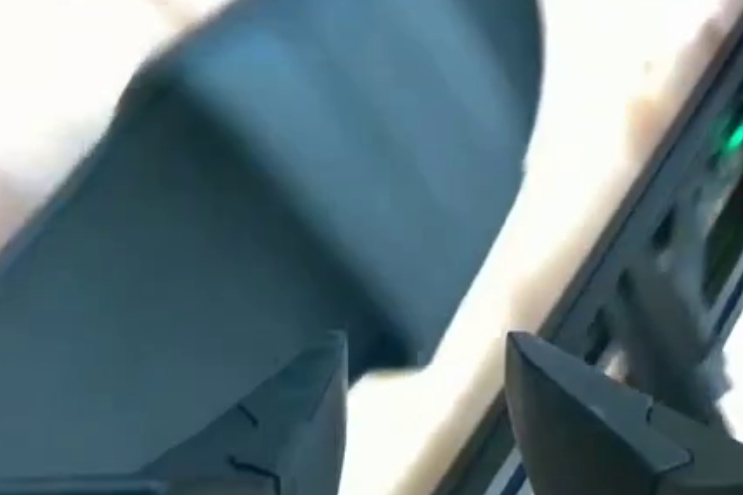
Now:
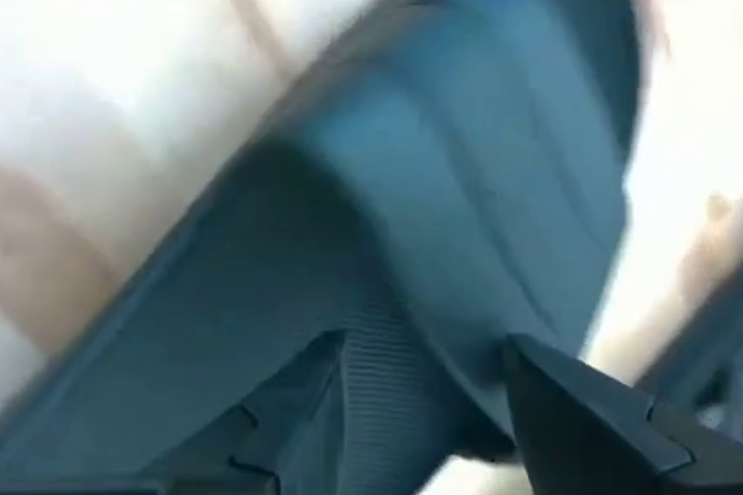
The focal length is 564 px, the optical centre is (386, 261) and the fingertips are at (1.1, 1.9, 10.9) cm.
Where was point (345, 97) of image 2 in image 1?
[227, 32]
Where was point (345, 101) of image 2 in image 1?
[227, 36]
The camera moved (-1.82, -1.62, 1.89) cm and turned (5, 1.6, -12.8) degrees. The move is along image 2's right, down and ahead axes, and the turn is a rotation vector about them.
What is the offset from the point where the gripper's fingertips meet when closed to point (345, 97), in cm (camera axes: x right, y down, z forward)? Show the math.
Same point in image 1: (227, 32)
Lens distortion: small
With the camera's turn undone = (227, 32) rotated by (-5, -1.6, 12.8) degrees = (264, 56)
Disparity in x = 264 - 345 = -81 px
Pixels from centre = 264 - 386 = -122 px
Depth = (focal length * move right - pixels from centre * move ahead) / disparity = (564 * (-1.82) - (-122) * 1.89) / (-81) = (-1026.48 - (-230.58)) / (-81) = -795.9 / (-81) = 9.8 cm
Right of the camera = (x - centre x) * depth / focal length = (345 - 386) * 9.8 / 564 = -0.7 cm
Down from the camera = (y - centre y) * depth / focal length = (97 - 261) * 9.8 / 564 = -2.8 cm
Offset = (right, down, depth) - fingertips = (-0.7, -2.8, 9.8) - (1.1, 1.9, 10.9) = (-1.8, -4.7, -1.1) cm
Between the fingers? no
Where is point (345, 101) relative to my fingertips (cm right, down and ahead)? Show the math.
Same point in image 1: (227, 36)
Lens distortion: small
With the camera's turn undone = (227, 36) rotated by (-5, -1.6, 12.8) degrees = (263, 59)
Disparity in x = 263 - 345 = -82 px
Pixels from centre = 263 - 386 = -123 px
Depth = (focal length * move right - pixels from centre * move ahead) / disparity = (564 * (-1.82) - (-123) * 1.89) / (-82) = (-1026.48 - (-232.47)) / (-82) = -794.01 / (-82) = 9.7 cm
Right of the camera = (x - centre x) * depth / focal length = (345 - 386) * 9.7 / 564 = -0.7 cm
Down from the camera = (y - centre y) * depth / focal length = (101 - 261) * 9.7 / 564 = -2.8 cm
Offset = (right, down, depth) - fingertips = (-0.7, -2.8, 9.7) - (1.1, 1.9, 10.9) = (-1.8, -4.7, -1.2) cm
Between the fingers? no
